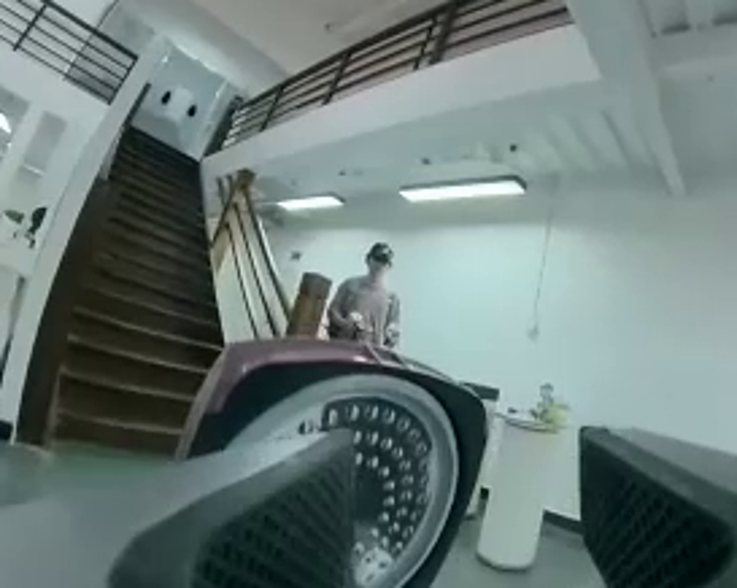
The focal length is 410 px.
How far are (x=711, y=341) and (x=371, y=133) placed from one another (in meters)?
2.678

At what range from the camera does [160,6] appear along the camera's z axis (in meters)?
5.499

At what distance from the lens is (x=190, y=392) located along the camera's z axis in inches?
106.31

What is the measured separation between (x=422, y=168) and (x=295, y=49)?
4505 mm

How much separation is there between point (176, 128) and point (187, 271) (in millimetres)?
4708

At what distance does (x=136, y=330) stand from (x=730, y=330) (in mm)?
3845

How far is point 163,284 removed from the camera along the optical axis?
3391mm

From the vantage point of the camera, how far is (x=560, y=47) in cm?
169.4

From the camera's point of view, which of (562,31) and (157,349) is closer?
(562,31)

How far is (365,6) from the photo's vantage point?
231.36 inches

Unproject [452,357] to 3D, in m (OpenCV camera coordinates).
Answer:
(0.669, 0.530, 3.283)

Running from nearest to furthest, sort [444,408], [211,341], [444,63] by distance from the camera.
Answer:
1. [444,408]
2. [444,63]
3. [211,341]

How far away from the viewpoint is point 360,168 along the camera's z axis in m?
3.972

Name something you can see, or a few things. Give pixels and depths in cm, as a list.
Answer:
- staircase (133, 311): 293.4 cm

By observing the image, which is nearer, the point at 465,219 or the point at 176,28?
the point at 465,219

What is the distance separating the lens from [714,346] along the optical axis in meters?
1.890

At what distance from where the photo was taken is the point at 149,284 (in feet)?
10.729

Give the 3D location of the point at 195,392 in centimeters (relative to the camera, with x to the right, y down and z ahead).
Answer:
(-116.0, 66.2, 273.3)
